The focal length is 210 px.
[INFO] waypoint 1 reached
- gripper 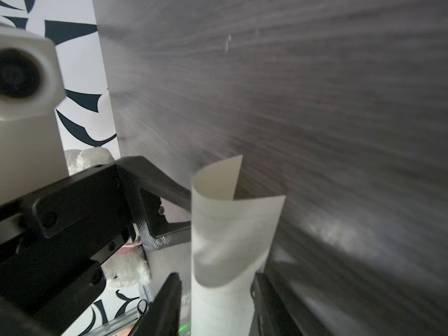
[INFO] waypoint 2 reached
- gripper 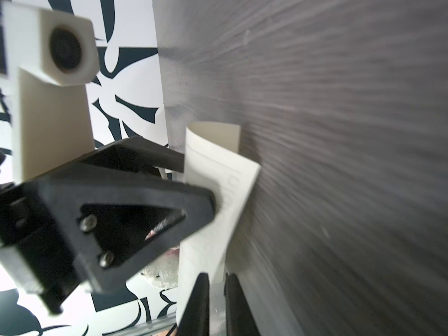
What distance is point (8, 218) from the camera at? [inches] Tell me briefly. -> About 3.8 inches.
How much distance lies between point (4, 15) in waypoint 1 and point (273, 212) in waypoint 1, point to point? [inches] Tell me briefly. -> Best guess: 24.6 inches.
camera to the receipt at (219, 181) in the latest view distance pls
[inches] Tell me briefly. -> The depth is 3.8 inches.
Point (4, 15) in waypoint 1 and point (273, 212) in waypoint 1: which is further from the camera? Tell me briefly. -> point (4, 15) in waypoint 1
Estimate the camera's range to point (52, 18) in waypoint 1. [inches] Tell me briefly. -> Close to 17.2 inches.
